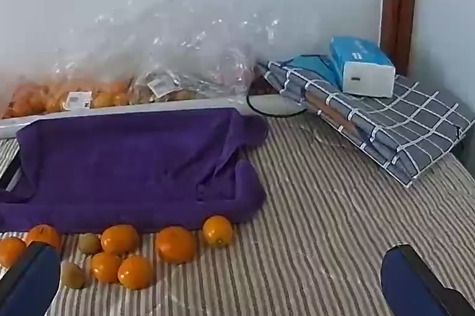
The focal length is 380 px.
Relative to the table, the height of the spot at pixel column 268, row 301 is 0.0 cm.
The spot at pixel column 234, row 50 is 10.4 cm above the table.
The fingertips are 22.3 cm off the table.
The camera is 32.6 cm above the table.
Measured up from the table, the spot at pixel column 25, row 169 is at 2.0 cm.
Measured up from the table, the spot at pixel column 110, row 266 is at 1.9 cm.
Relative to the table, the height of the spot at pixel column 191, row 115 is 3.1 cm.
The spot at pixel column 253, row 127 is 2.1 cm above the table.
